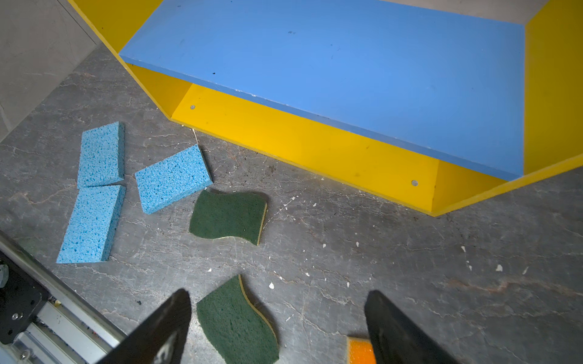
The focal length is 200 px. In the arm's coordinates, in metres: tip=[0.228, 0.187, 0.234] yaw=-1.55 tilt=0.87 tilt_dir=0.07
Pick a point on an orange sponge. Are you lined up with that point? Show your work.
Orange sponge: pixel (357, 351)
Spot straight below the gripper: (290, 283)
Error right in the image ≈ 0.085 m
Error up in the image ≈ -0.071 m
Image right, in the arm's axes = (cos(yaw), sin(yaw)) = (cos(-1.55), sin(-1.55)) = (0.021, -1.000)
Image up, in the arm's axes = (-sin(yaw), cos(yaw)) = (1.000, 0.021)
Move = error right × image right + error up × image up = 0.085 × (0.021, -1.000) + (-0.071) × (1.000, 0.021) = (-0.069, -0.086) m
New position = tip + move = (0.228, 0.187) + (-0.069, -0.086) = (0.159, 0.101) m
Length of the move = √((-0.069)² + (-0.086)²) = 0.110 m
Lined up (within 0.02 m)? 0.110 ≥ 0.02, so no
